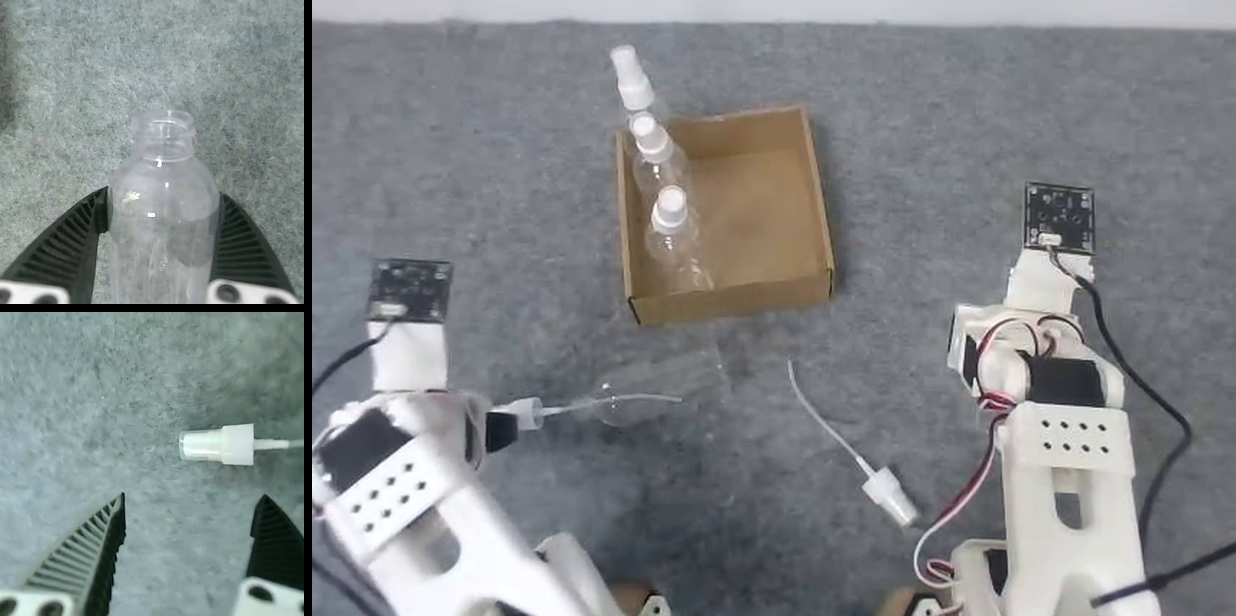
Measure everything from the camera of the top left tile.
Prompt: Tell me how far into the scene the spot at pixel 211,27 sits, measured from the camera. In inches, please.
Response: 8.6

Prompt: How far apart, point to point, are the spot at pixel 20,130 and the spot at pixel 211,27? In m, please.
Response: 0.163

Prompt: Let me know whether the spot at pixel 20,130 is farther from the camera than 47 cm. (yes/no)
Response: No

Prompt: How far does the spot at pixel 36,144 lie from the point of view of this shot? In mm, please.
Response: 208

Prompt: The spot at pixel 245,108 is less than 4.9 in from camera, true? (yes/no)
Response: No

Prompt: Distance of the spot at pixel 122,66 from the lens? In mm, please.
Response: 217

